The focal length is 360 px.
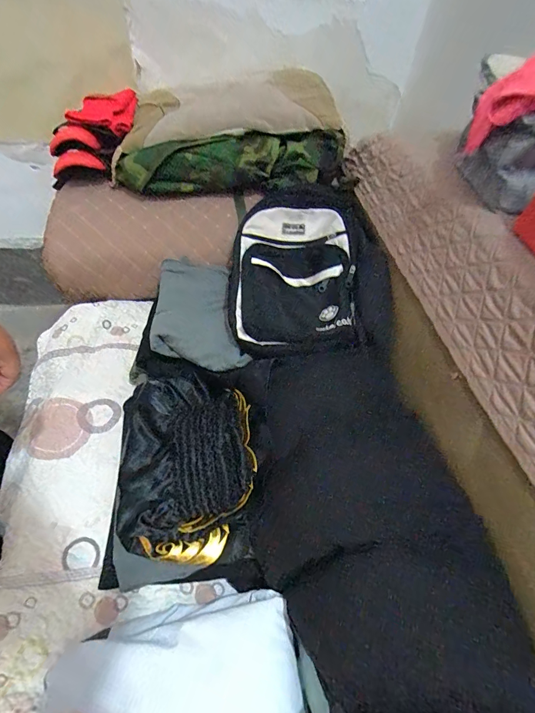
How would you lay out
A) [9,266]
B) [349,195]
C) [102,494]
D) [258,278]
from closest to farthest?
[102,494] < [258,278] < [349,195] < [9,266]

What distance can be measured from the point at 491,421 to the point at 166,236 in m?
0.80

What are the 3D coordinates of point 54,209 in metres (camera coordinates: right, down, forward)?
(-0.537, -0.371, 0.902)

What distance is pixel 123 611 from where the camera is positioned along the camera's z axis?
532 mm

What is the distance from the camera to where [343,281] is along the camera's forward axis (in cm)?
77.0

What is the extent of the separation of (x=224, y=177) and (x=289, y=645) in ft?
3.11

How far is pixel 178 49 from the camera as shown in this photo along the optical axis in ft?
3.23

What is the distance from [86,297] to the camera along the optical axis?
93.6 cm

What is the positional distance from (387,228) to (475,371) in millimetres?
379

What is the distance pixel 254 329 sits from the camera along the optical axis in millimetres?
711

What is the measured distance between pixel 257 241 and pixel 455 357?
496 mm

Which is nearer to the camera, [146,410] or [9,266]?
[146,410]

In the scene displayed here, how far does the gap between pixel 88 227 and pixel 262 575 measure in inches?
33.75

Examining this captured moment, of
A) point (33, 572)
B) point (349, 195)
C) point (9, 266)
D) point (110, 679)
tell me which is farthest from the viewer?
point (9, 266)

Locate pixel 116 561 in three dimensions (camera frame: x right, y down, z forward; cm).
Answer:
(-21.9, 29.7, 51.7)

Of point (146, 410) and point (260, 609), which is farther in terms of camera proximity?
point (146, 410)

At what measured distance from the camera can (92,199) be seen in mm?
917

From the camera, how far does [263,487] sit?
56.5 centimetres

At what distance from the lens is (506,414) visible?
0.47m

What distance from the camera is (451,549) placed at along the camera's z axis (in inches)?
18.66

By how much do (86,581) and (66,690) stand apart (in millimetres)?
140

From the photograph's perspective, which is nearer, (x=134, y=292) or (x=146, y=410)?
(x=146, y=410)

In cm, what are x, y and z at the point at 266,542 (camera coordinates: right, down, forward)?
(-0.1, 27.4, 52.5)
